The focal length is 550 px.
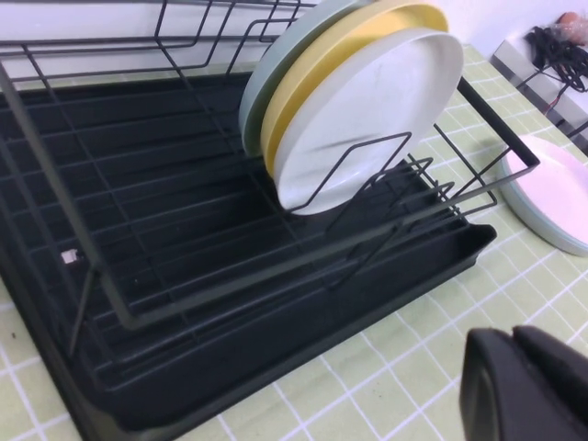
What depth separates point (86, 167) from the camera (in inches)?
16.29

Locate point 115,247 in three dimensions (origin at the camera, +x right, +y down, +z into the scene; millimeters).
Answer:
(-120, 13, 380)

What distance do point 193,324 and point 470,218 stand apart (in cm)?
36.0

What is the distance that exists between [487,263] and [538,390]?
507 mm

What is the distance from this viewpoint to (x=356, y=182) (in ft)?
1.665

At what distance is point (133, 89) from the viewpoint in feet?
1.610

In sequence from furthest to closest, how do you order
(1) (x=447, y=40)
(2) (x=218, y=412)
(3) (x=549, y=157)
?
(3) (x=549, y=157) → (1) (x=447, y=40) → (2) (x=218, y=412)

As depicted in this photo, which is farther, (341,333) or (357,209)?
(357,209)

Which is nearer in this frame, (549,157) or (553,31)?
(549,157)

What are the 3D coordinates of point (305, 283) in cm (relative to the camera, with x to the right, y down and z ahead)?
(1.1, 4.2, 42.5)

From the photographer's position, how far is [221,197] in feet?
1.476

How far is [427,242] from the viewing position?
1.723ft

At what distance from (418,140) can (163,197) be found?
9.24 inches

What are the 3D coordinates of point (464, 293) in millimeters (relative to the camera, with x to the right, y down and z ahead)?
(162, 61, 522)

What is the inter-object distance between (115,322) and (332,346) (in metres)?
0.158

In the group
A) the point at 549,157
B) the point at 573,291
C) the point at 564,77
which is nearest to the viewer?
the point at 573,291

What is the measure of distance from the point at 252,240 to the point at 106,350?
0.155 m

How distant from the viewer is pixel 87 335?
0.326 metres

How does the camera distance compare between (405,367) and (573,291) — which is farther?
(573,291)

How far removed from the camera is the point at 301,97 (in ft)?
1.291

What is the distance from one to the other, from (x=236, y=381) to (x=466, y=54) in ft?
2.438

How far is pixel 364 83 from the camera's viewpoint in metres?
0.419

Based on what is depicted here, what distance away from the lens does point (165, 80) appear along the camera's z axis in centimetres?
51.9
